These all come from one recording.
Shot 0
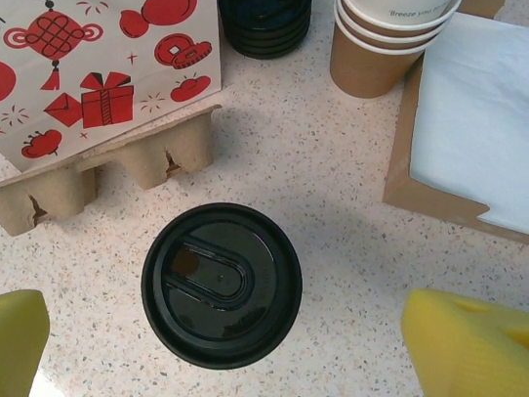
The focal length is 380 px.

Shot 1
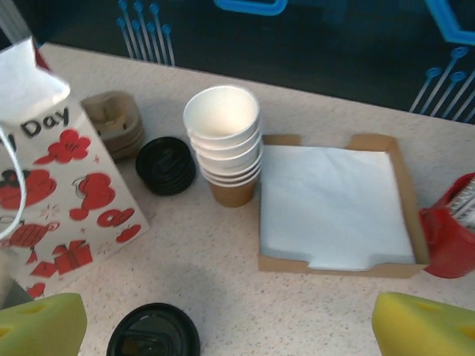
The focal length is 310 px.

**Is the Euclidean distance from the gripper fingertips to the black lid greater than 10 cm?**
yep

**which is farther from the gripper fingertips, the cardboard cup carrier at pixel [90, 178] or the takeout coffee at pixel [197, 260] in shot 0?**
cardboard cup carrier

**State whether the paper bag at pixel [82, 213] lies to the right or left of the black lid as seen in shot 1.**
left

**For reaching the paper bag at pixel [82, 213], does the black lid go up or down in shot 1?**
up

